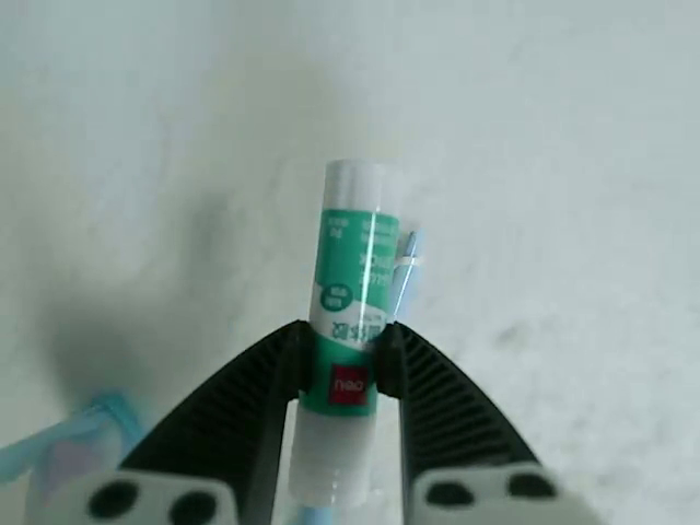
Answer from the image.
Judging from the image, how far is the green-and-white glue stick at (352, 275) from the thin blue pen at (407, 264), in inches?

It comes to 4.0 inches.

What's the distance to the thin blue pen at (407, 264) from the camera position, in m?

About 0.233 meters from the camera.

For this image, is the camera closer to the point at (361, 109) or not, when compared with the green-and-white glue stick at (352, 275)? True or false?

False.

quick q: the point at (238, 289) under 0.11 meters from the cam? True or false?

False.

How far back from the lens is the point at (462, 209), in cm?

I'd estimate 23.6 centimeters.

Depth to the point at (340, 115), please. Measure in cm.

Maybe 24.3 centimeters.

